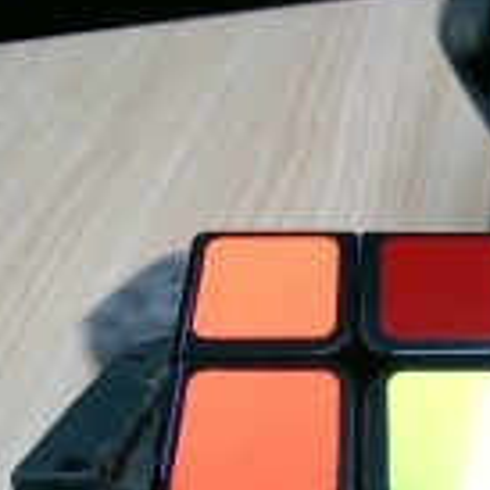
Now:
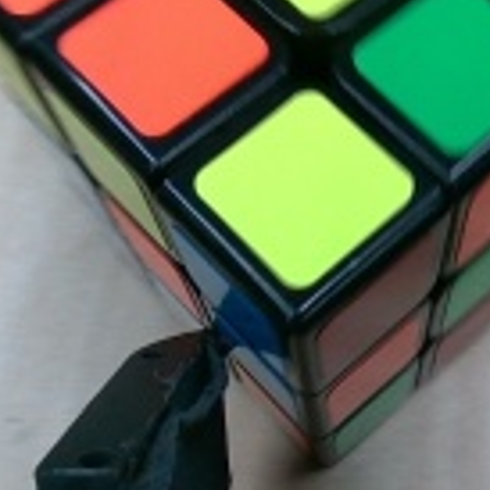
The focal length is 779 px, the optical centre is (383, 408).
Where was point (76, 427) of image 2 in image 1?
on the gripper
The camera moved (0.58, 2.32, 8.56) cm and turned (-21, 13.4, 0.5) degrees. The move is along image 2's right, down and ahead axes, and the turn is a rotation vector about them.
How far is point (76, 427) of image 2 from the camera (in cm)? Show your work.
Match in image 1: it moves with the camera, so can't triangulate
Depth by eye ≈ 7.4 cm
